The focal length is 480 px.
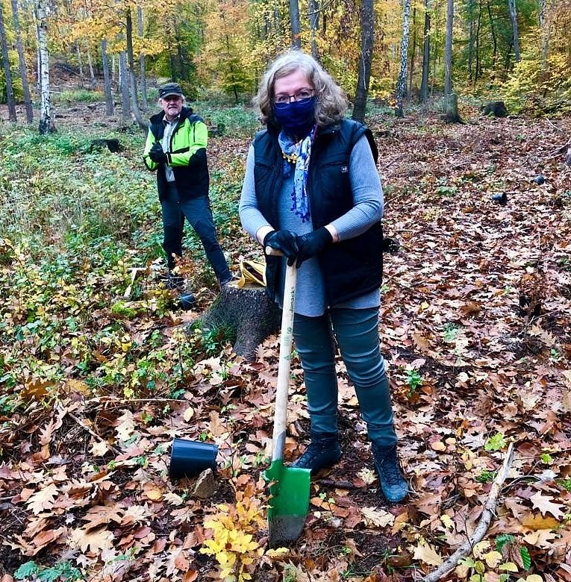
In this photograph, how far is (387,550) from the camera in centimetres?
244

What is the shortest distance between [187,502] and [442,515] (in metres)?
1.46

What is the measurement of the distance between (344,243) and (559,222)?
20.2 ft

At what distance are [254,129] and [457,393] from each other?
19458mm

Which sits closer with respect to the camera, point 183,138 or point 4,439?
point 4,439

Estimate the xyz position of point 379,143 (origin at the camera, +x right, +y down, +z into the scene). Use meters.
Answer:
(3.05, -4.77, 15.70)

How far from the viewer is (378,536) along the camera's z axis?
8.38ft

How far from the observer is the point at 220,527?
2.03m

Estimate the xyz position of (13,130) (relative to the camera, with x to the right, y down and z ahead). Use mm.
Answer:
(-11648, -6877, 20719)

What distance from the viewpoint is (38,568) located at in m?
2.49

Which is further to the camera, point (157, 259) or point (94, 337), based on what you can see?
point (157, 259)

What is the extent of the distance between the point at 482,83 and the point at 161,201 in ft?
108

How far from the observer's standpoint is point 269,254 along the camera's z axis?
8.11 ft

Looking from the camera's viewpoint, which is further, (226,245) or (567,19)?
(567,19)

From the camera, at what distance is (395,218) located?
27.2 ft

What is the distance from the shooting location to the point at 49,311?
5.63 metres

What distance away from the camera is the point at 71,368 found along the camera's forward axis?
448 cm

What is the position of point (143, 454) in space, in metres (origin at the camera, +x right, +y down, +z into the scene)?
(-0.97, 1.12, 3.32)

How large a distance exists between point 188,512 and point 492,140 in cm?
1360

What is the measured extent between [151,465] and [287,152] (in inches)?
86.8

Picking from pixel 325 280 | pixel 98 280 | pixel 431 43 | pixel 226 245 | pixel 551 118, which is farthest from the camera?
pixel 431 43

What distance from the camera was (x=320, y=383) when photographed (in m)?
2.82

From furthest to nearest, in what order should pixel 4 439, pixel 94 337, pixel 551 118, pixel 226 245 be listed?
pixel 551 118 → pixel 226 245 → pixel 94 337 → pixel 4 439
